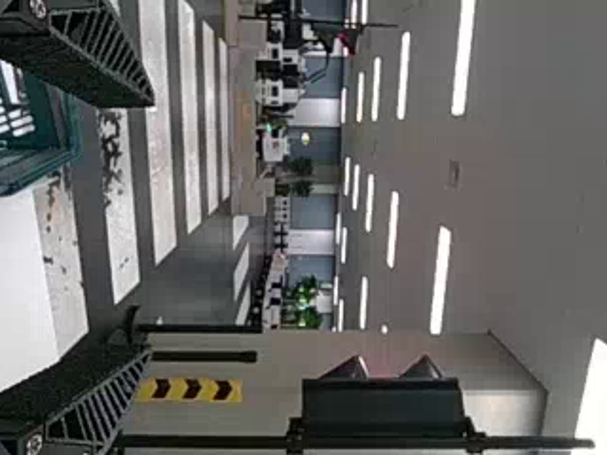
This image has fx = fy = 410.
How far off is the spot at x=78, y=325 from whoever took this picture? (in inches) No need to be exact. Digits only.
85
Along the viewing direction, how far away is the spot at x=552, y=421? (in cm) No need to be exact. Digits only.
246
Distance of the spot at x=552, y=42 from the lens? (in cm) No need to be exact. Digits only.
253
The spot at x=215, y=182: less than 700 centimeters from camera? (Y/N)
Y.
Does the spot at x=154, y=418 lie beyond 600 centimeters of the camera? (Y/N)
N.
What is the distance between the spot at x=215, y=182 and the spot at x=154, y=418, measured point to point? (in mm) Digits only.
3363
